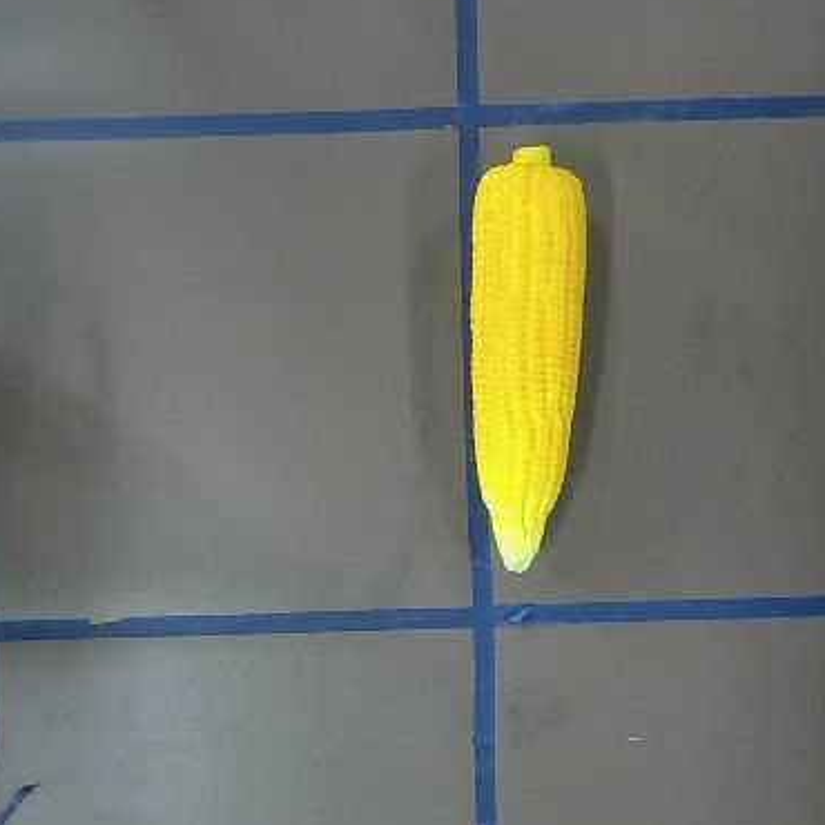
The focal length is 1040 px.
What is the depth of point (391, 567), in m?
0.499
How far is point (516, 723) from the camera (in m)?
0.503
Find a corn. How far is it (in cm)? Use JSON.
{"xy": [531, 226], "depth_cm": 44.4}
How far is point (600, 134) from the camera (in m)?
0.487
